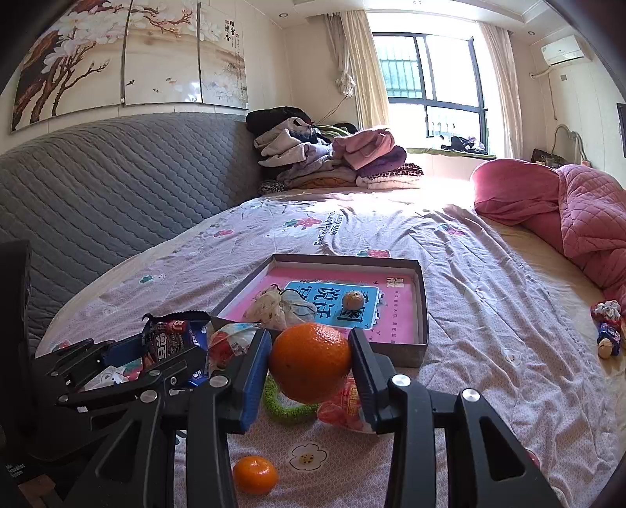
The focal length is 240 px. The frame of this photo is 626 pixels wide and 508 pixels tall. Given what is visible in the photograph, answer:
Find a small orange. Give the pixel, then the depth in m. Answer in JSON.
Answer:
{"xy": [254, 474], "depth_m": 0.141}

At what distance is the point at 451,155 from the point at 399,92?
1.264 m

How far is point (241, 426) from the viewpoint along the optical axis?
64 millimetres

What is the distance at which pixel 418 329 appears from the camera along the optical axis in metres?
0.294

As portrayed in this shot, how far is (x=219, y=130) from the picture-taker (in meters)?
1.125

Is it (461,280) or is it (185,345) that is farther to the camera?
(461,280)

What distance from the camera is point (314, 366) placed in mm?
97

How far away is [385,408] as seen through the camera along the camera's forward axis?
68 millimetres

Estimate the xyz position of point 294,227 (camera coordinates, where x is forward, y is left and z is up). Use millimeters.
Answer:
(716, 49, 138)

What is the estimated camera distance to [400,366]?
0.258m

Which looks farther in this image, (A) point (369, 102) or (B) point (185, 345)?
(A) point (369, 102)

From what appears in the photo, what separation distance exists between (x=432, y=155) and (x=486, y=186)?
211.6cm

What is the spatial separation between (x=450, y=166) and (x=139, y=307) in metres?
3.063

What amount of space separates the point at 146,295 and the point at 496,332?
656mm

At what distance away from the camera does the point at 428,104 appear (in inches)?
96.62

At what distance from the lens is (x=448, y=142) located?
2.347 m

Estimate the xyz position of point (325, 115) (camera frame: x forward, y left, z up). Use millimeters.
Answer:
(2378, -176, 1862)

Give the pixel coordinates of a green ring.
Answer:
(287, 406)

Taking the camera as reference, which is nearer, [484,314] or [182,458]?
[182,458]
